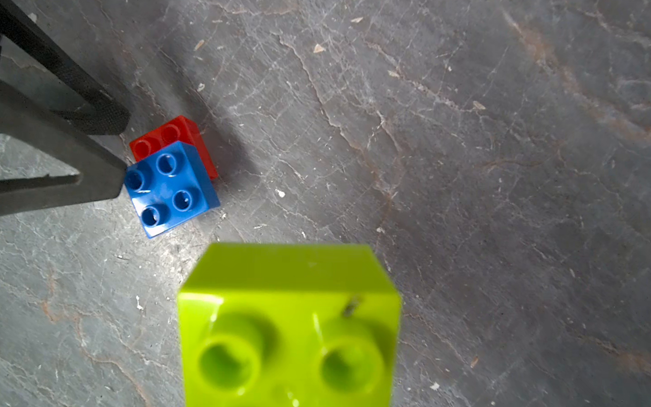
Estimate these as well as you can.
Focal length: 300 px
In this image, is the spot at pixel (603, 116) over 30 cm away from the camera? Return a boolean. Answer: false
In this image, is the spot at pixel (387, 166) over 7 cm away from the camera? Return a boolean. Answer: true
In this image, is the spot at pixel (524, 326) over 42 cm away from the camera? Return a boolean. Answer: false
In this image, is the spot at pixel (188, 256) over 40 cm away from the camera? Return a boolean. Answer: false
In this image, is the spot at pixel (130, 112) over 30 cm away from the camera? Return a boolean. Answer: false
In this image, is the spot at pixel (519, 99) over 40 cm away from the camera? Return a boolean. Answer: false
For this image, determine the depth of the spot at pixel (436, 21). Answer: 17.2 cm
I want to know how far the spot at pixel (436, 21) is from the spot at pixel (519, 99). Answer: 5.8 cm
